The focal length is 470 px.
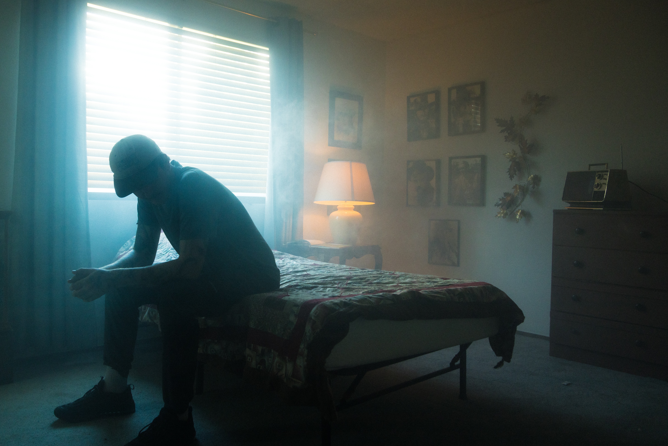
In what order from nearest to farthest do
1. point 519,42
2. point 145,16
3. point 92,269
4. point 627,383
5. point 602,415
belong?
point 92,269, point 602,415, point 627,383, point 145,16, point 519,42

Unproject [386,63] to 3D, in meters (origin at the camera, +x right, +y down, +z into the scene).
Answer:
(0.53, -1.62, 4.77)

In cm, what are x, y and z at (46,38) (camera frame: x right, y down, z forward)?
(-169, -108, 266)

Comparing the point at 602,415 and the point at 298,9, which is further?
the point at 298,9

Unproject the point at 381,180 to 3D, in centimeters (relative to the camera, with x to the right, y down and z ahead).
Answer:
(48, -44, 480)

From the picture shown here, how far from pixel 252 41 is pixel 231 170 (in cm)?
107

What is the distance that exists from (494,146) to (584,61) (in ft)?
2.87

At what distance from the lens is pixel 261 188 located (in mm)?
3870

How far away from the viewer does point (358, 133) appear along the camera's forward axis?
4.59 m

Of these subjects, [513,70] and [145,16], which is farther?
[513,70]

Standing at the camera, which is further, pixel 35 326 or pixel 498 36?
pixel 498 36

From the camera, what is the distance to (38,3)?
265 cm

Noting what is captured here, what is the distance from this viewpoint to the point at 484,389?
2441mm

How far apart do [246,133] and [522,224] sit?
2.33 meters

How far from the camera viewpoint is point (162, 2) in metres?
3.26

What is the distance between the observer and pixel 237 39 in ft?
12.1

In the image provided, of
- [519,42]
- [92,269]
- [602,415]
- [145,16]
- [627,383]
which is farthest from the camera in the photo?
[519,42]

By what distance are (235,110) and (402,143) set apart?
1.75 meters

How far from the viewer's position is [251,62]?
3.79 metres

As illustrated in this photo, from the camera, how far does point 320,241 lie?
406 cm

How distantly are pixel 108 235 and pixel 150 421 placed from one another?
4.91 feet

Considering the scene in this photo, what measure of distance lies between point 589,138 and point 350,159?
79.3 inches

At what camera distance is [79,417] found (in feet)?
6.29
